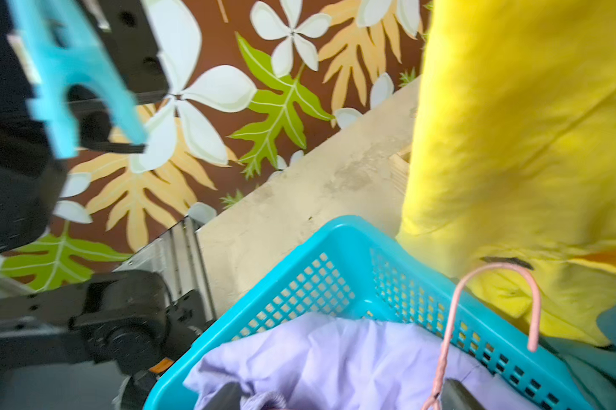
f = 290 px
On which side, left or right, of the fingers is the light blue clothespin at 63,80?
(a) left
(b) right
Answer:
a
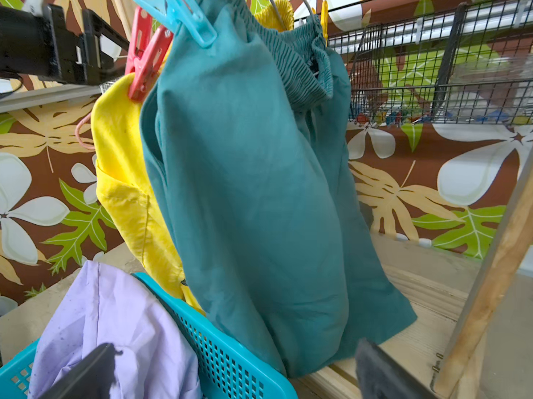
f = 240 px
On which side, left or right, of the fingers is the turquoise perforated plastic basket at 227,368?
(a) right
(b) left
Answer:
b
